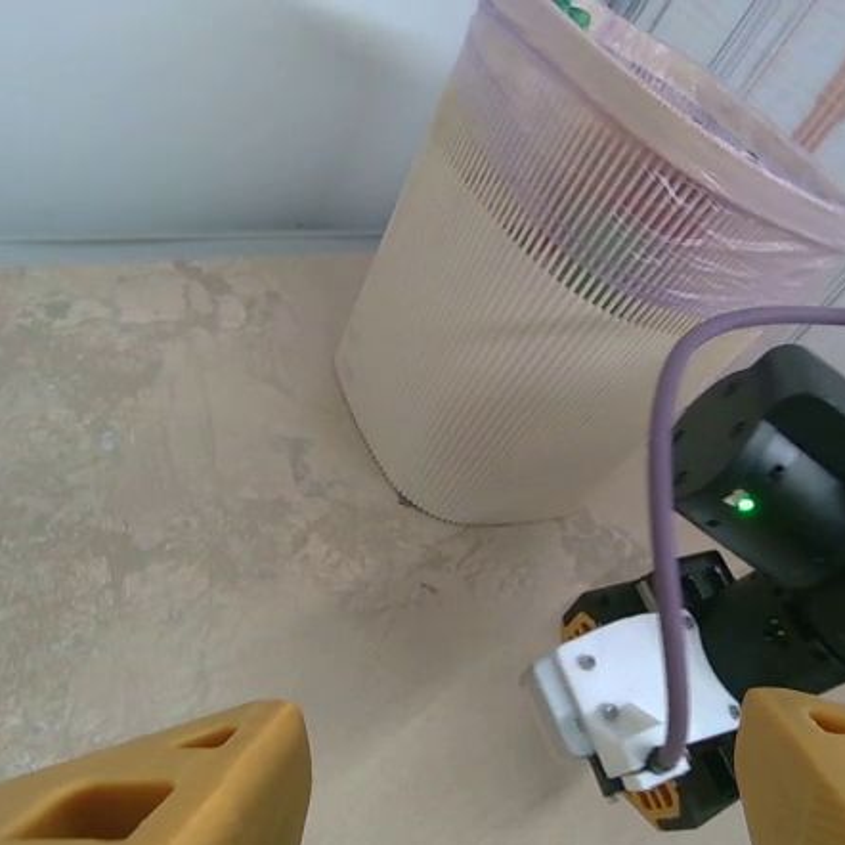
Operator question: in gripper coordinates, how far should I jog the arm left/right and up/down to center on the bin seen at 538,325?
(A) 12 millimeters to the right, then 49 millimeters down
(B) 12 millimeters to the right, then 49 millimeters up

(A)

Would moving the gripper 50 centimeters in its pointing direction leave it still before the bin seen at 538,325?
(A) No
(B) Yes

(A)

